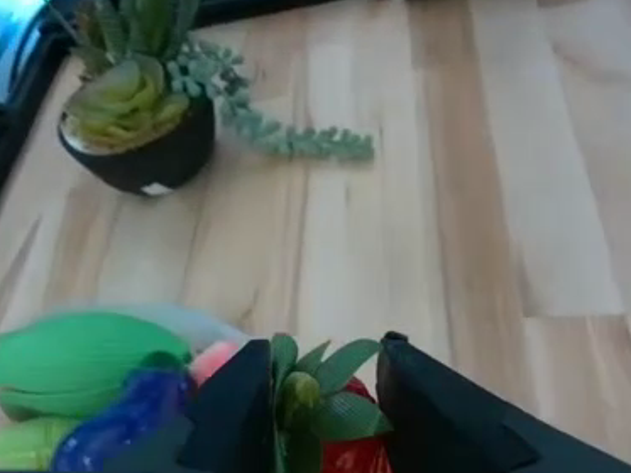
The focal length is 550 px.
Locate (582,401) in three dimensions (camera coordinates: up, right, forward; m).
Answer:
(-0.072, 0.115, 0.242)

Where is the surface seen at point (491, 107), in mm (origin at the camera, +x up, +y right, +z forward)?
(80, 108, 355)

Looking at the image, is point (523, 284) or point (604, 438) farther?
point (523, 284)

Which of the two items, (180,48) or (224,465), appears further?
(180,48)

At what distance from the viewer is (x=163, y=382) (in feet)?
0.662

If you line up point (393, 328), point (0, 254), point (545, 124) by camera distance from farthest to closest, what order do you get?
point (0, 254) > point (545, 124) > point (393, 328)

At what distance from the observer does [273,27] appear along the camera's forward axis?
458 millimetres

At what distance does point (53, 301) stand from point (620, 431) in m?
0.313

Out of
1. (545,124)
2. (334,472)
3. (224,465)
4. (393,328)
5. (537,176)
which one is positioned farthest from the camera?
(545,124)

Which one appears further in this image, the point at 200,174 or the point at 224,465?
the point at 200,174

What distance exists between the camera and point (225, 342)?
9.38 inches

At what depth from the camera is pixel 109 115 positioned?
31.2 centimetres

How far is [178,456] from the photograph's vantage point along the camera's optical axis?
0.059 meters

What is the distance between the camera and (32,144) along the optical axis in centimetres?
43.8

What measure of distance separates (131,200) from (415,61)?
220mm

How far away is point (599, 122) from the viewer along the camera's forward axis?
33.0cm

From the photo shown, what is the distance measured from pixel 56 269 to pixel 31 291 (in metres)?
0.021

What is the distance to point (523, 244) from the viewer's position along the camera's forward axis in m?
0.294

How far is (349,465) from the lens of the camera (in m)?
0.096

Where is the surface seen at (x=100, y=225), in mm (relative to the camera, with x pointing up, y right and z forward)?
(8, -148, 366)

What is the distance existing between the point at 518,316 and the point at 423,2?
0.270 meters

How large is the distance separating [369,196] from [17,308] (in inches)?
9.28

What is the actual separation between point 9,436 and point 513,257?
10.12 inches
